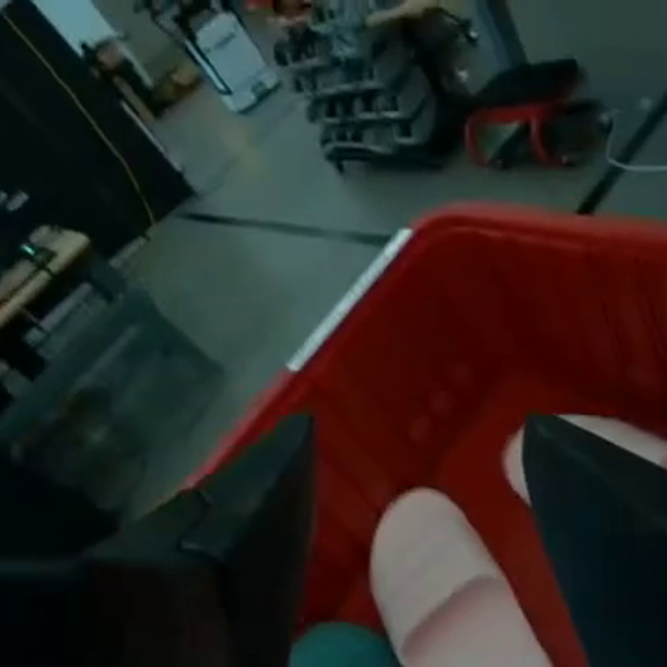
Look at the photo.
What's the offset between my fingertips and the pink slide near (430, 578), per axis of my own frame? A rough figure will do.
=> 4 cm right; 26 cm down; 25 cm forward
